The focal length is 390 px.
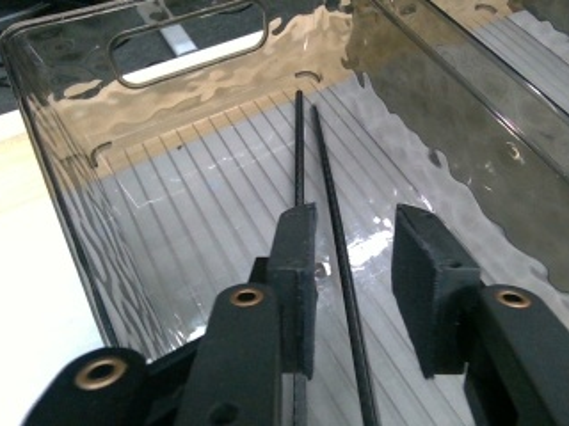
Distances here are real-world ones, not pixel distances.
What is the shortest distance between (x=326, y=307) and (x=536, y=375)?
5.36 inches

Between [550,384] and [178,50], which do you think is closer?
[550,384]

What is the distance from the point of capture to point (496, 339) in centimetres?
6.0

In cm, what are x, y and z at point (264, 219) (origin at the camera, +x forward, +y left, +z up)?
(20.7, 1.0, -0.3)

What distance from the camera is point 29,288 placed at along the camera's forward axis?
0.20 m

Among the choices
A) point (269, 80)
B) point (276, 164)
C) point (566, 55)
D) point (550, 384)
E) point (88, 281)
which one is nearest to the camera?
point (550, 384)

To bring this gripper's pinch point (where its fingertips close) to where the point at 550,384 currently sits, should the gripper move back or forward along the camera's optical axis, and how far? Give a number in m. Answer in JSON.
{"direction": "back", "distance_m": 0.064}

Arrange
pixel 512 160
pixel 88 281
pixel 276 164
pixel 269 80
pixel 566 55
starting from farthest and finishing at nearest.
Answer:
pixel 566 55, pixel 269 80, pixel 276 164, pixel 512 160, pixel 88 281

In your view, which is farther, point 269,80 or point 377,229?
point 269,80

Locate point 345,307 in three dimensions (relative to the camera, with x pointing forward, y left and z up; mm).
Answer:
(183, -30, -45)

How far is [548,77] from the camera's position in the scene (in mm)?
262

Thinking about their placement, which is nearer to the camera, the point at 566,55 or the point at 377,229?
the point at 377,229

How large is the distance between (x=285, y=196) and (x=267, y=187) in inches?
0.45

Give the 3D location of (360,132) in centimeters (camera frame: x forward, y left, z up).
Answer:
(23.4, -4.7, 5.0)

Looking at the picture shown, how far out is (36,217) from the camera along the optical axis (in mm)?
215

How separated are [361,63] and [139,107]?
0.14m

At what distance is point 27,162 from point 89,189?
0.250 ft

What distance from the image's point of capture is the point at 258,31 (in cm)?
22.4

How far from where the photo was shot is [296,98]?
0.25 metres

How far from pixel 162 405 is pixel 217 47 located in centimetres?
20.1

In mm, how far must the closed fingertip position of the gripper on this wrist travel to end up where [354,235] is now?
91

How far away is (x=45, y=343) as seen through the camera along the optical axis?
0.18 meters

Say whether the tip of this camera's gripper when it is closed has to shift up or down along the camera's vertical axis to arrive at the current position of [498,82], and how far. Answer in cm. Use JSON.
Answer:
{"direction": "up", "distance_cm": 6.5}

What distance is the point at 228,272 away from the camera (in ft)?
0.64

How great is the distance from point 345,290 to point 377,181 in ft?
0.22

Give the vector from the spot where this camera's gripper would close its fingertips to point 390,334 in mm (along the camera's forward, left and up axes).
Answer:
(65, -29, -50)

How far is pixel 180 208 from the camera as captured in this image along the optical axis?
8.33 inches
